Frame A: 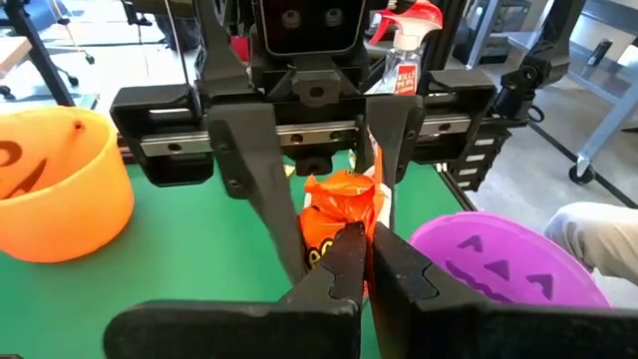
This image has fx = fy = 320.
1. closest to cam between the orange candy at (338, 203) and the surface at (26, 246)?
the orange candy at (338, 203)
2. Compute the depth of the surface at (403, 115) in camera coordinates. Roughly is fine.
15 cm
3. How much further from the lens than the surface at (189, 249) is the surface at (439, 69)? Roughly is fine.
12 cm
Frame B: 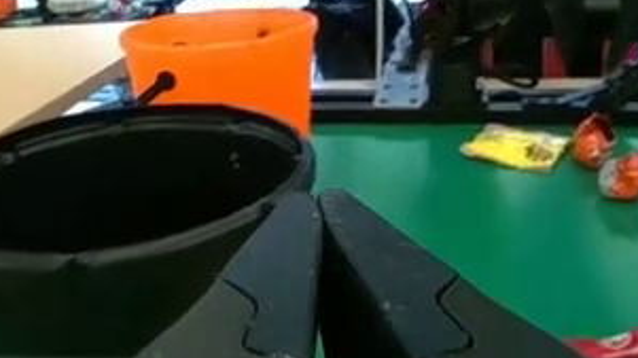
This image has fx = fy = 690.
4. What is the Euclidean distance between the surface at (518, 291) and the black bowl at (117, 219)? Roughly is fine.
25 cm
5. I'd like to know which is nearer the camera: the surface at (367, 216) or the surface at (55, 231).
the surface at (367, 216)
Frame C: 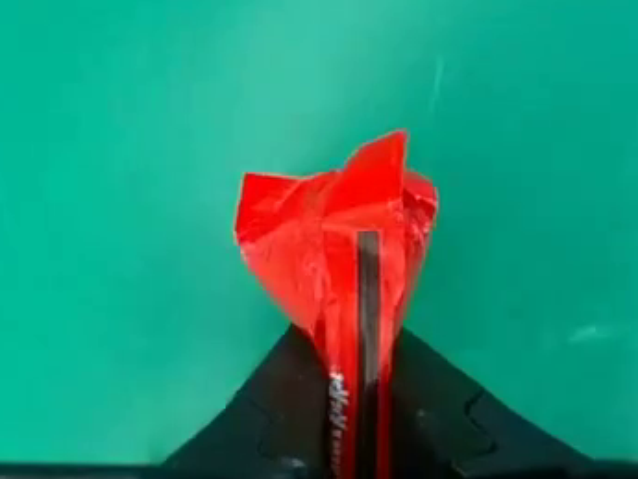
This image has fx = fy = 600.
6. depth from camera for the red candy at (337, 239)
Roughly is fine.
10 cm
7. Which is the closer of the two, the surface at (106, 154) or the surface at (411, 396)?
the surface at (411, 396)
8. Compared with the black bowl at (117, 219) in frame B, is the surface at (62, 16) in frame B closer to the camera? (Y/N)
N
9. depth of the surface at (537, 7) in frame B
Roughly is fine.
74 cm
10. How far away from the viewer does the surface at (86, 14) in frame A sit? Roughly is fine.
262 cm
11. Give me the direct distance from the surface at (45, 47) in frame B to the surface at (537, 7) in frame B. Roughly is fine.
78 cm
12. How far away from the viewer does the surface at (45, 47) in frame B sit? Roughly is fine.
110 cm
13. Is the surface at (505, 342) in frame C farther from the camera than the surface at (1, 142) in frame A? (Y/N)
N
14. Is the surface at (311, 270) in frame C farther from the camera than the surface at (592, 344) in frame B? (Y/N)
N
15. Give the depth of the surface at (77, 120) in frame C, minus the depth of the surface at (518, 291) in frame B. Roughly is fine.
-31 cm
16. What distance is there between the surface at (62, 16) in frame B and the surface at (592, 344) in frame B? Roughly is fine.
199 cm
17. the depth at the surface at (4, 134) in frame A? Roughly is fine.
39 cm
